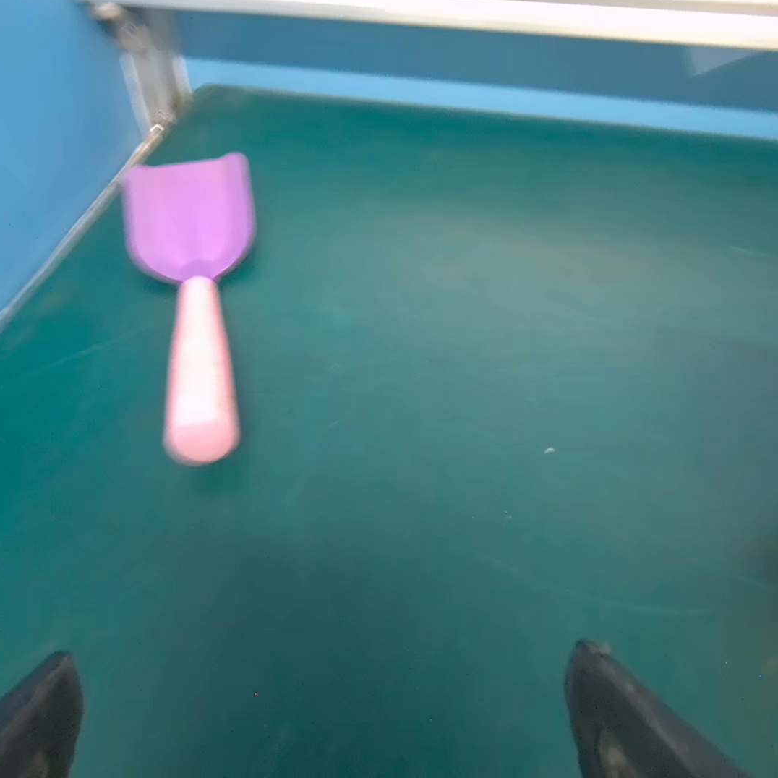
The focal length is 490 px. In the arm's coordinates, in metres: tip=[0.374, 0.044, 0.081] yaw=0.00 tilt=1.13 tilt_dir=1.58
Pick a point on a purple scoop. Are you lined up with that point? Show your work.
Purple scoop: pixel (189, 225)
Going straight down, the gripper lands at: (323, 708)
Offset right in the picture ≈ -0.069 m
Offset up in the picture ≈ 0.202 m
Picture right, in the arm's axes = (cos(yaw), sin(yaw)) = (cos(0.00), sin(0.00)) = (1.000, 0.000)
Picture up, in the arm's axes = (-sin(yaw), cos(yaw)) = (0.000, 1.000)
Move = offset right × picture right + offset up × picture up = -0.069 × (1.000, 0.000) + 0.202 × (0.000, 1.000) = (-0.069, 0.202) m
New position = tip + move = (0.374, 0.044) + (-0.069, 0.202) = (0.305, 0.246) m
Distance to move = √((-0.069)² + 0.202²) = 0.213 m
Lined up (within 0.02 m)? 0.213 ≥ 0.02, so no
